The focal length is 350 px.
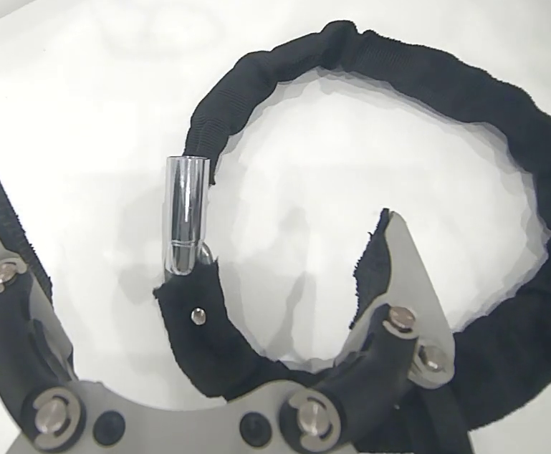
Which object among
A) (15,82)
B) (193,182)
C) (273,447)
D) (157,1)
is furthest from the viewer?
(157,1)

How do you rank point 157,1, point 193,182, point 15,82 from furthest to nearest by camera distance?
point 157,1
point 15,82
point 193,182

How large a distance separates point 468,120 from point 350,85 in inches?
2.47

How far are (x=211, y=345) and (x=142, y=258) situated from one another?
55 millimetres

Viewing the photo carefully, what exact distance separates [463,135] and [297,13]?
0.386ft

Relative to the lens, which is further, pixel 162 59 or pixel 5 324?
pixel 162 59

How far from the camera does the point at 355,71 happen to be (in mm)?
193

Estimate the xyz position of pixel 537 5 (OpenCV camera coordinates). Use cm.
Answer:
(16.9, -14.1, 23.6)

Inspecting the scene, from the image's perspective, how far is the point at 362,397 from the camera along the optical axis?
0.075 meters

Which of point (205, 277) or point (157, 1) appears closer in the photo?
point (205, 277)

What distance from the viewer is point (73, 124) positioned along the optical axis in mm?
171

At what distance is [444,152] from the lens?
0.202 m

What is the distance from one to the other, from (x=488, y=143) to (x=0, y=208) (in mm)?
231

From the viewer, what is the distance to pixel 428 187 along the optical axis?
196mm

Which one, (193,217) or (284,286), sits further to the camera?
(284,286)

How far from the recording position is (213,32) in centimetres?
19.5

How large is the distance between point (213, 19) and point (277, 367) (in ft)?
0.640

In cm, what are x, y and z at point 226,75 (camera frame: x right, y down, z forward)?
(-2.5, -8.0, 17.5)

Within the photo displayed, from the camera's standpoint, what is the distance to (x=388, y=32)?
21.3 centimetres

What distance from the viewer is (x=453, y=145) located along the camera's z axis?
204 millimetres

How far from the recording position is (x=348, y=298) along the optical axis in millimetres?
178

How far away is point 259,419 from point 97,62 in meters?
0.203

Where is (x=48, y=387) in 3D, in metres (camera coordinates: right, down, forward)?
(-0.043, 0.031, 0.060)
